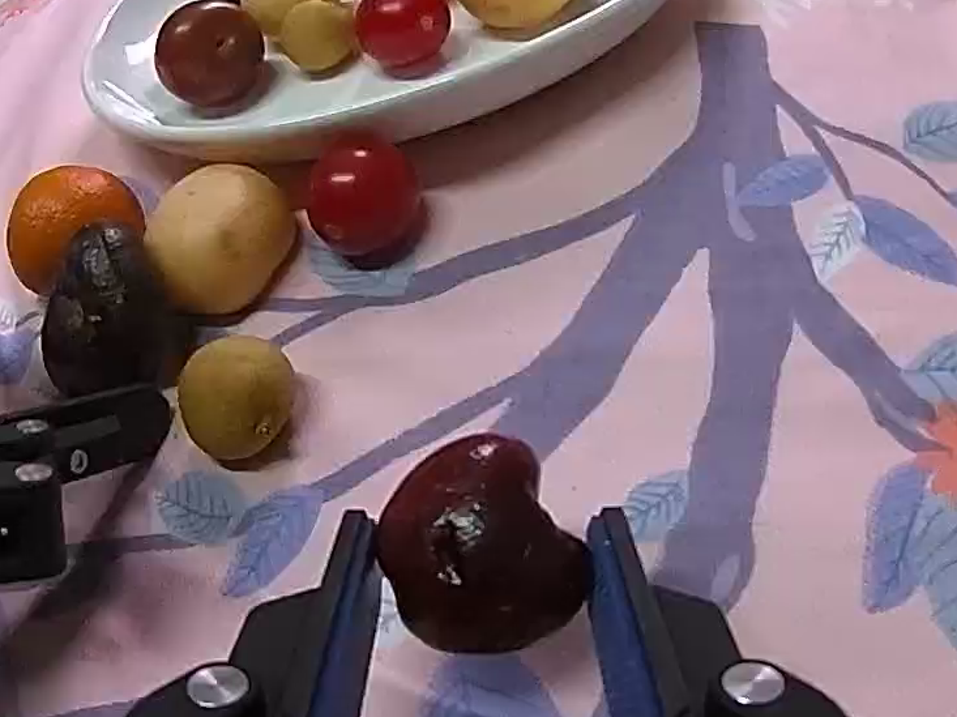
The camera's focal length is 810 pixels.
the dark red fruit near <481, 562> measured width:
2.5 cm.
